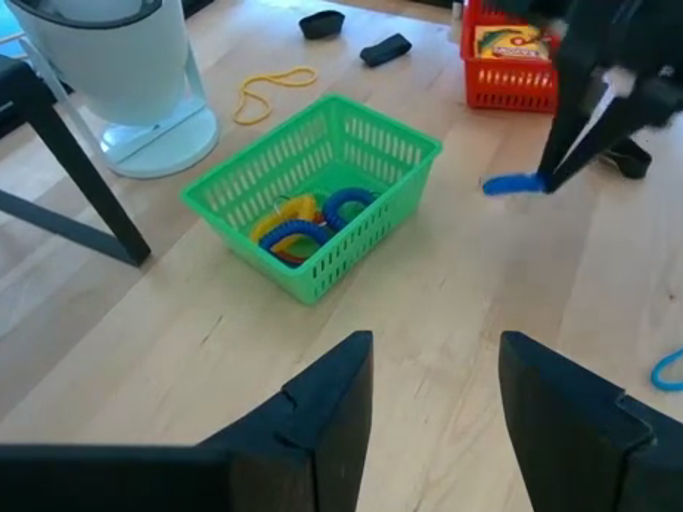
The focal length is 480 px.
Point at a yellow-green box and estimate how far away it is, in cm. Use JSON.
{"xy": [514, 42], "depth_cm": 49.6}
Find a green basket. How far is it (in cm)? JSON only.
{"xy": [356, 222], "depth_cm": 29.5}
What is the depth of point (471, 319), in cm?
32.0
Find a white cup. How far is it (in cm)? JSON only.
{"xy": [121, 67], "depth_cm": 32.7}
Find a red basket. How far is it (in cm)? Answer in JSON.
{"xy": [514, 81], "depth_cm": 43.3}
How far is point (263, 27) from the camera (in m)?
0.573
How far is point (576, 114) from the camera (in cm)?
27.2
